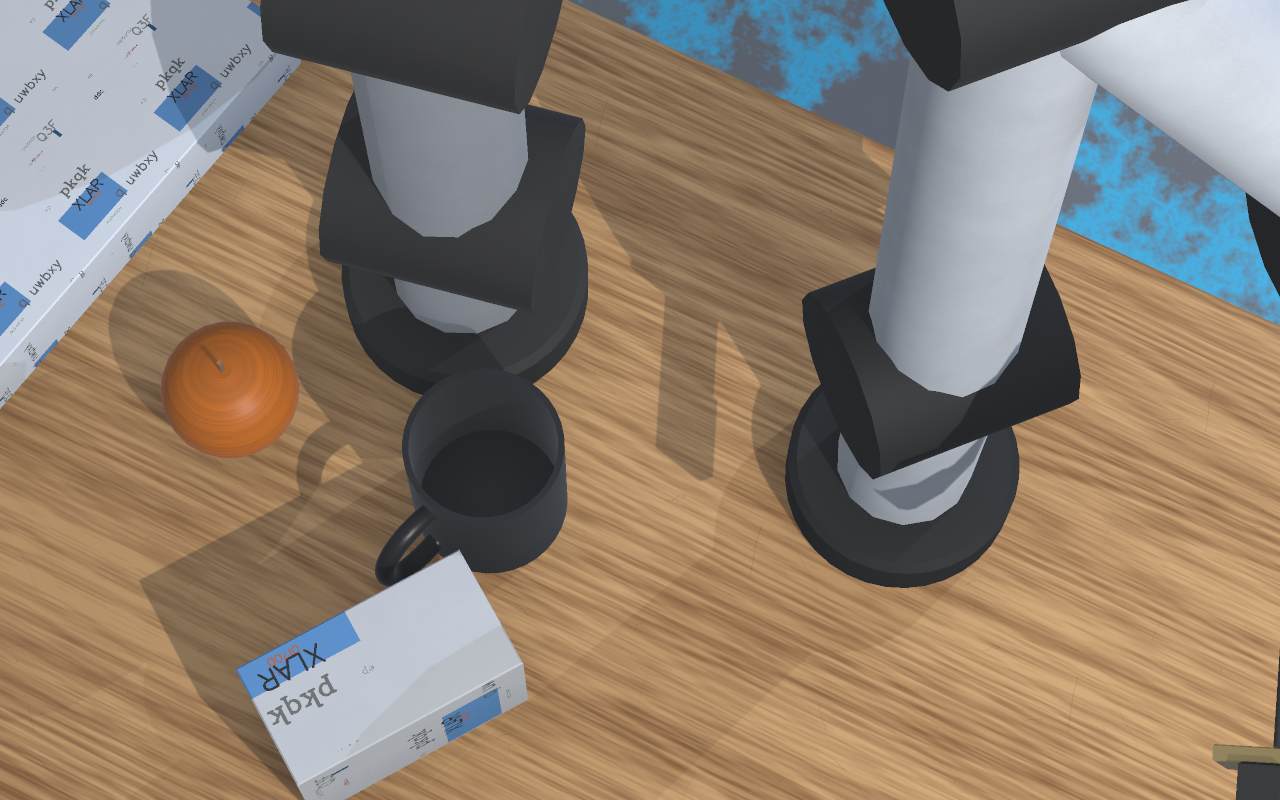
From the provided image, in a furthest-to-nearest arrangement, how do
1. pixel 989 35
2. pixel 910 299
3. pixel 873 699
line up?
pixel 873 699 > pixel 910 299 > pixel 989 35

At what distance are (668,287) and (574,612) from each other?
0.177m

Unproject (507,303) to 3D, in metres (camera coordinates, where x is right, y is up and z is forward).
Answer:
(-0.061, 0.045, 1.349)

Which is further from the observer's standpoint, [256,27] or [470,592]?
[256,27]

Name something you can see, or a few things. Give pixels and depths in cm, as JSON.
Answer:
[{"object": "box", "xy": [386, 681], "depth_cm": 134.6}]

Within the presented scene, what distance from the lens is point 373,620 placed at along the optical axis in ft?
4.447

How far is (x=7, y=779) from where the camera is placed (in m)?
1.410

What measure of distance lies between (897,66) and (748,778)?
0.947 meters

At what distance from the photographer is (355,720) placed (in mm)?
1340

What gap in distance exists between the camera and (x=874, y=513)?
1412 mm

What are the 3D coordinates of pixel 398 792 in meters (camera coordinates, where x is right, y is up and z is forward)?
(-0.117, -0.190, 1.409)

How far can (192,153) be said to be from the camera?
4.848 ft

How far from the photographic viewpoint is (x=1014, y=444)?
143.3 cm

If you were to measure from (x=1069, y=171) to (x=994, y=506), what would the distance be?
38.0 cm

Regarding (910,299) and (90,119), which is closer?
(910,299)

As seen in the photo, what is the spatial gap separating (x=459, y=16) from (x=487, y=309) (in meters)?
0.336

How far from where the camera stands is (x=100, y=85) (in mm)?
1482

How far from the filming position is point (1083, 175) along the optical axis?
2.212m
